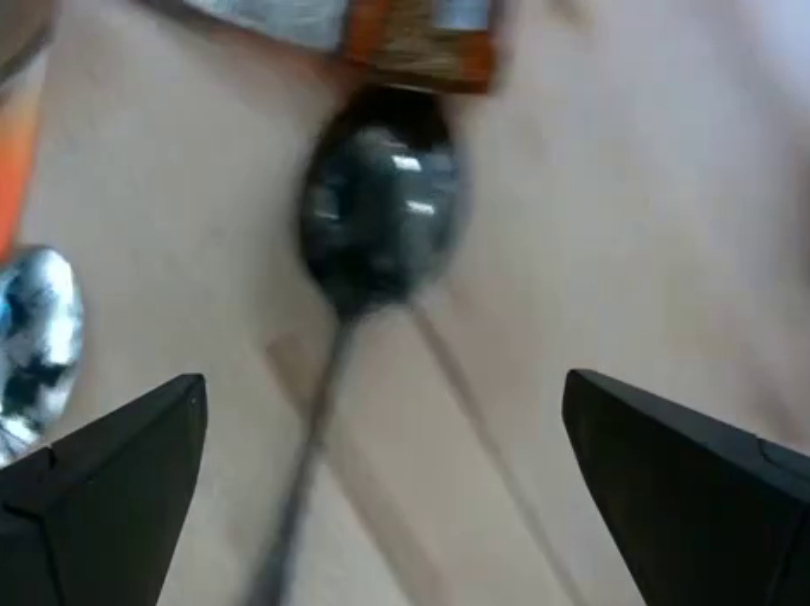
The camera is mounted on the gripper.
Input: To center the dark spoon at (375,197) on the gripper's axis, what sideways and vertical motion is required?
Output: 0.003 m to the left / 0.030 m up.
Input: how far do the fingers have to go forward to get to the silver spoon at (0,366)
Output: 0.041 m.
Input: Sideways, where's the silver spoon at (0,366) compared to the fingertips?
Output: 0.105 m to the left.
